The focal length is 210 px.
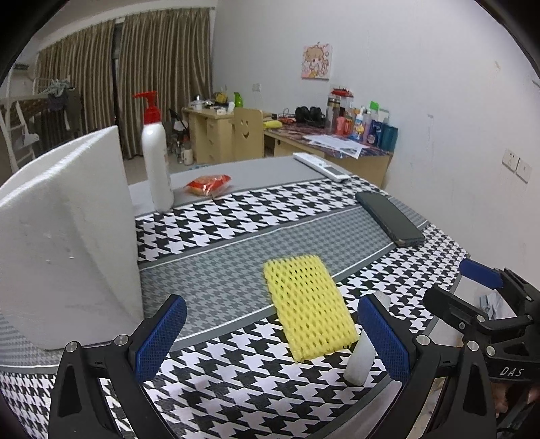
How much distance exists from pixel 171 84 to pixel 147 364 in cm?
390.1

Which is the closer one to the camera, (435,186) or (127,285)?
(127,285)

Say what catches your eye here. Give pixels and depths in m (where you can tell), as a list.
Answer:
- yellow foam net sleeve (309, 305)
- orange packet (209, 184): 0.355 m
- white remote (321, 162): 0.509 m
- white pump bottle (155, 152): 0.252 m
- white foam box (64, 243)

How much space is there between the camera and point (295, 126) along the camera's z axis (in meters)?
1.111

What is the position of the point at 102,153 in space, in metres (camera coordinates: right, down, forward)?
(-0.147, -0.071, 0.126)

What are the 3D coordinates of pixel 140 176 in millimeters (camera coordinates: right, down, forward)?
(-1697, -757, 2226)

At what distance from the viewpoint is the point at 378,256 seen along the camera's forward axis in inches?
10.63

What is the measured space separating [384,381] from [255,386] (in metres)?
0.117

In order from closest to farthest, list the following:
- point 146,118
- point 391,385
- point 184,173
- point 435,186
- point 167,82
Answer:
point 391,385 → point 146,118 → point 184,173 → point 435,186 → point 167,82

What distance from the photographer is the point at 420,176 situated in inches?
34.43

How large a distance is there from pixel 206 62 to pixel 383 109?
129.01 inches

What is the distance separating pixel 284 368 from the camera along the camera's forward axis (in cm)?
14.9

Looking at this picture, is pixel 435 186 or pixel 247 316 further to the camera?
pixel 435 186

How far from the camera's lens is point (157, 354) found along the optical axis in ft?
0.229

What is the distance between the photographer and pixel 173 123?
2576 mm

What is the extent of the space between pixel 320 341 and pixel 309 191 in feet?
1.018

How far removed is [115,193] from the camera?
0.547 feet

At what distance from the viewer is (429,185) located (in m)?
0.843
